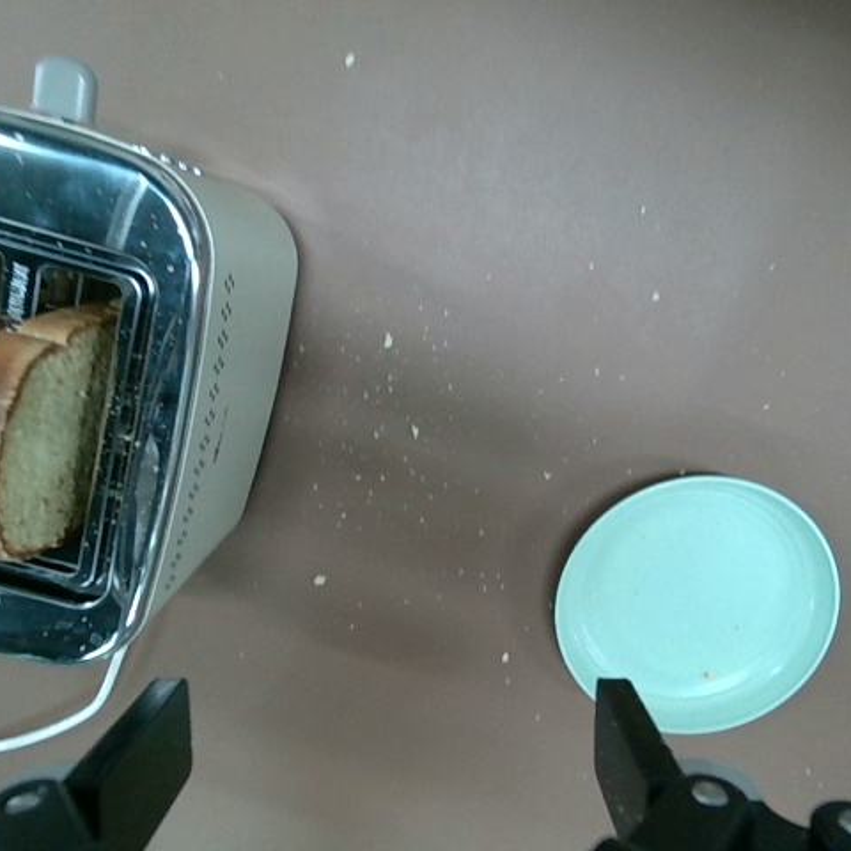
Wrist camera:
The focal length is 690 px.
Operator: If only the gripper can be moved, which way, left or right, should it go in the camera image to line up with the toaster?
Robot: left
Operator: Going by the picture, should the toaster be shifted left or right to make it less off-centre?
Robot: right
